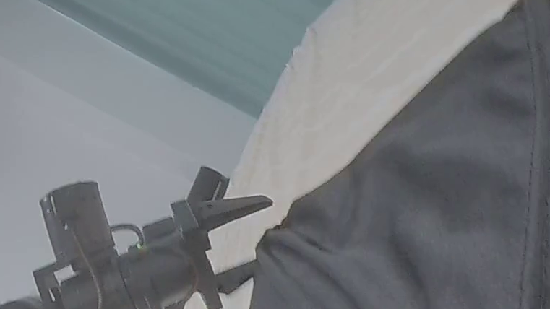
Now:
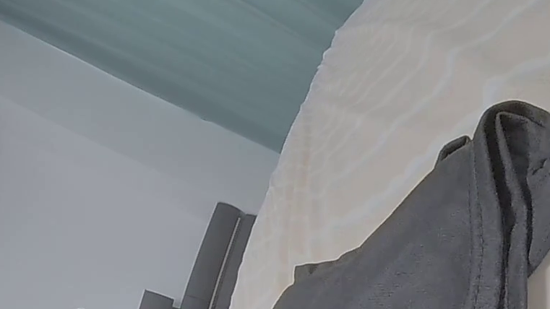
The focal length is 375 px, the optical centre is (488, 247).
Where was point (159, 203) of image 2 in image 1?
[144, 162]
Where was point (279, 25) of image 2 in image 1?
[262, 5]
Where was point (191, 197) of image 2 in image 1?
[174, 158]
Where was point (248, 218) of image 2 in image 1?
[226, 181]
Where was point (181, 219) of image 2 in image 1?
[164, 178]
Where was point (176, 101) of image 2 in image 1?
[165, 65]
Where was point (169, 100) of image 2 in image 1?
[159, 64]
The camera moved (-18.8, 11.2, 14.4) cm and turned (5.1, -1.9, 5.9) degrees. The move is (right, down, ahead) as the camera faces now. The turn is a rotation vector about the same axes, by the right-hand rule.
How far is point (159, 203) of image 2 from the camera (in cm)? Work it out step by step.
In image 1: (144, 162)
Lens distortion: too large to triangulate
Depth ≈ 171.0 cm
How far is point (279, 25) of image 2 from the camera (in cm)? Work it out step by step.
In image 1: (262, 5)
Lens distortion: too large to triangulate
Depth ≈ 149.3 cm
